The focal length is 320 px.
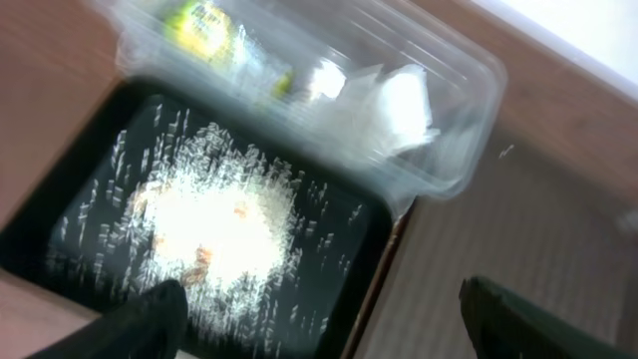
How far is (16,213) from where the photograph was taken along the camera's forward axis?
0.229 meters

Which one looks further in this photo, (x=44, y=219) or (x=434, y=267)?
(x=434, y=267)

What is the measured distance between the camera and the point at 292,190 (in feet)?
1.057

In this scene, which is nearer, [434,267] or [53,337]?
[53,337]

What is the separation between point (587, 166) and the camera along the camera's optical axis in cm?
41.9

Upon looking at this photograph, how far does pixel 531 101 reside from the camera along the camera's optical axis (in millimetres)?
423

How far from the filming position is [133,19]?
30.7 centimetres

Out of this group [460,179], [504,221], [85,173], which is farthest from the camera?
[504,221]

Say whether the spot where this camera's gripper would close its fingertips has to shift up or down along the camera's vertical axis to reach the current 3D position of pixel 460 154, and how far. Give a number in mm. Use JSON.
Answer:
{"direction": "up", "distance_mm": 55}

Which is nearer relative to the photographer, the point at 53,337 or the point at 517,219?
the point at 53,337

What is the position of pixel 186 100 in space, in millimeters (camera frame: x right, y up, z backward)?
(-133, 79, -320)

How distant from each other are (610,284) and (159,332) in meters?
0.494

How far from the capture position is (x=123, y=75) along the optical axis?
31.6cm

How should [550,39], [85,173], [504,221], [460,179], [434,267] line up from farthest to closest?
1. [550,39]
2. [504,221]
3. [434,267]
4. [85,173]
5. [460,179]

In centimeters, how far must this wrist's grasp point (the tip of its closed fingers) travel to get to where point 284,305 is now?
21.9

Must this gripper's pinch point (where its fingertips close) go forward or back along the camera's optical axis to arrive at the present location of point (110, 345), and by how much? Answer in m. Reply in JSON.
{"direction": "back", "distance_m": 0.027}

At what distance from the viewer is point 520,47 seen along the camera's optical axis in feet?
1.448

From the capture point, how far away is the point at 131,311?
7.5cm

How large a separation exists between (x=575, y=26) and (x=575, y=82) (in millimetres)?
76

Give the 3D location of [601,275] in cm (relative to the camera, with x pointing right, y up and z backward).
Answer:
(33.4, -11.4, -38.2)

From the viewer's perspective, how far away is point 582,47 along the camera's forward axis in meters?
0.435

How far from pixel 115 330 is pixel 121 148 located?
274mm

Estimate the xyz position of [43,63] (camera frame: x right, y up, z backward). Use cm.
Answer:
(-26.3, 11.0, -30.3)

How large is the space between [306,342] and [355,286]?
67 mm

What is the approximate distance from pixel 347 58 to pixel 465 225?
0.753 ft

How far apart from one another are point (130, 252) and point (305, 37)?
0.282 metres

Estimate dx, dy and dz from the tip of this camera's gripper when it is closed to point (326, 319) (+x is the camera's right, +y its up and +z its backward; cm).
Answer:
(0.6, -9.6, -20.6)
